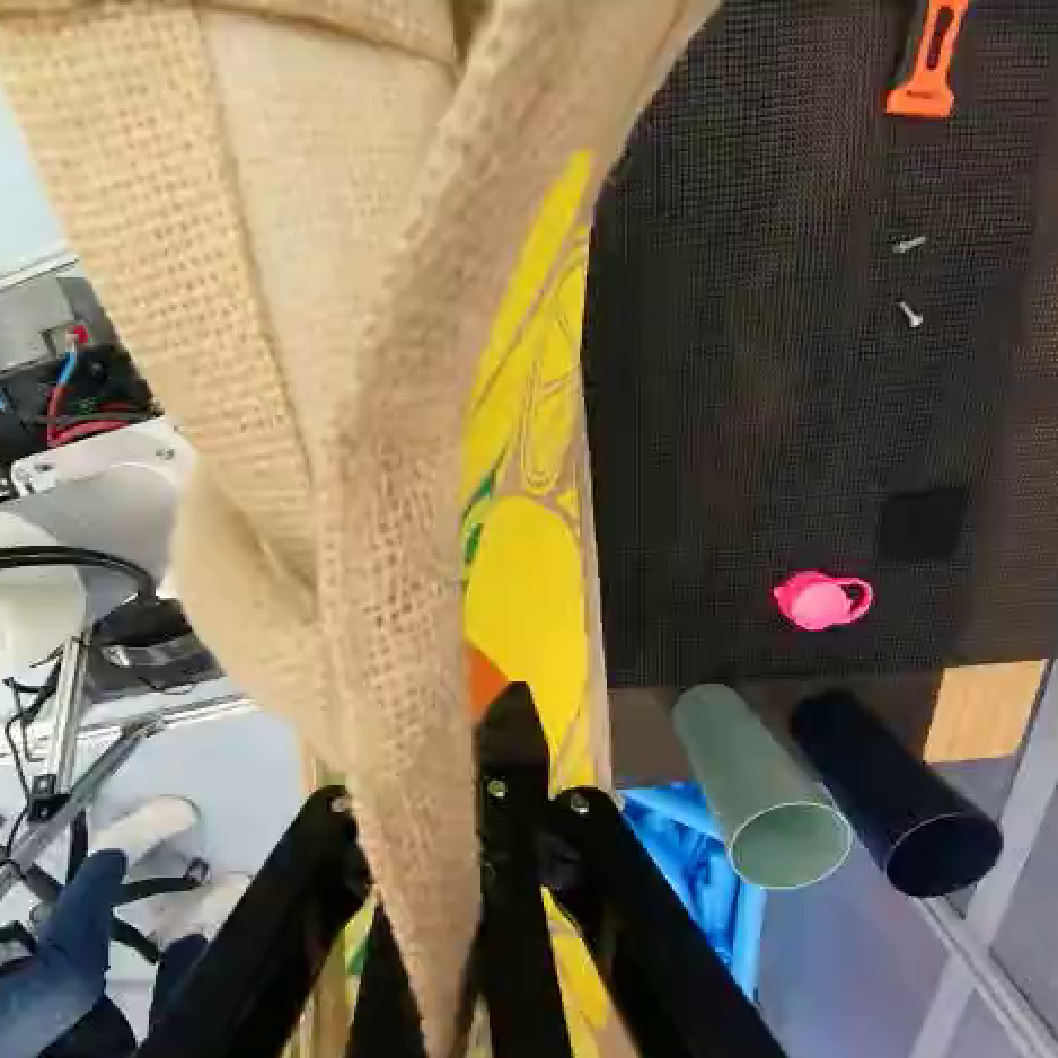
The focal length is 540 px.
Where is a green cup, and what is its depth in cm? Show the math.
Position in the image: (783, 833)
Opposite edges: (715, 817), (790, 756)
Span in the image = sqrt((790 - 715)^2 + (817 - 756)^2) = 97 px
Real span ≈ 8.2 cm
Depth = focal length * real span / span in the image = 540 * 8.2 / 97 = 45.6 cm
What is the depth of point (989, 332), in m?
0.43
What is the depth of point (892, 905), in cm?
83.9
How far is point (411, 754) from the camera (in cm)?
8.9
